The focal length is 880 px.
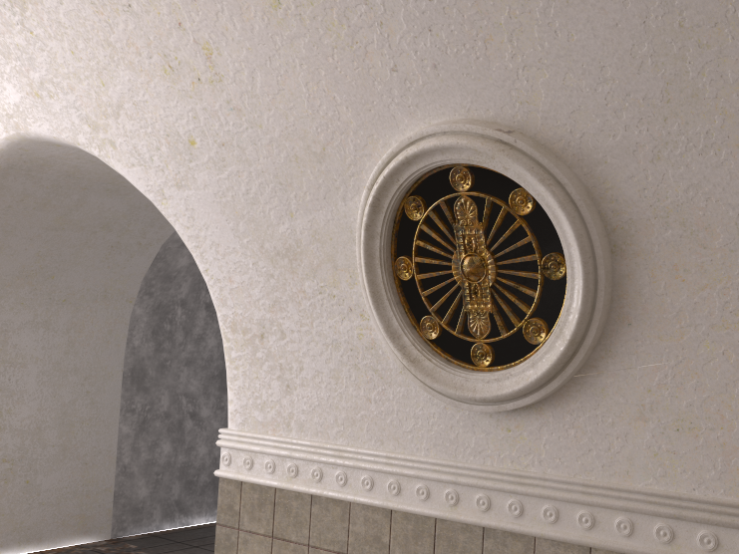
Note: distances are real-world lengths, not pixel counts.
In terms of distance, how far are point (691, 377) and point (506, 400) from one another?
772 mm

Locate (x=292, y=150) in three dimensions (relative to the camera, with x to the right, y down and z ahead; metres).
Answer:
(-0.36, -0.59, 4.17)

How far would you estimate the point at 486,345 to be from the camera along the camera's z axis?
3751 millimetres

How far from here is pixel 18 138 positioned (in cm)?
546

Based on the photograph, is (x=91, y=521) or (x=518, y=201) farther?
(x=91, y=521)

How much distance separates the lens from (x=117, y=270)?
7.25 meters

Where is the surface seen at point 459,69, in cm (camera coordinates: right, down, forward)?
(35, -81, 347)

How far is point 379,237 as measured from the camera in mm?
3945

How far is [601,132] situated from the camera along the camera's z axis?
3233 mm

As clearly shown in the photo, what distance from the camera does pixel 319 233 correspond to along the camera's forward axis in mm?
4258

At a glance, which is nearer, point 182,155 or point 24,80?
point 182,155

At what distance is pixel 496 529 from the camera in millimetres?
3723

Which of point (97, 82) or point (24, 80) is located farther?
point (24, 80)

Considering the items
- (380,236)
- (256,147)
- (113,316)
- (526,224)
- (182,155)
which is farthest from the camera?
(113,316)

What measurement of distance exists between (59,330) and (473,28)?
4853 mm

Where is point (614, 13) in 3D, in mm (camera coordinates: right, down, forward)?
(838, -900, 3011)

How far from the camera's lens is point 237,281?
469cm

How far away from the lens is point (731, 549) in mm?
3112

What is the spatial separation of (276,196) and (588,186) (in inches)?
64.5

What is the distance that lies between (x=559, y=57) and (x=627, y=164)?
0.46 meters

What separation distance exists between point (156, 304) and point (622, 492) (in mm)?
5177

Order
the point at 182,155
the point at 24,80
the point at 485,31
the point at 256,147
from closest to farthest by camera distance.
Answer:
1. the point at 485,31
2. the point at 256,147
3. the point at 182,155
4. the point at 24,80

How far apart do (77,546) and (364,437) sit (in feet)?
13.0
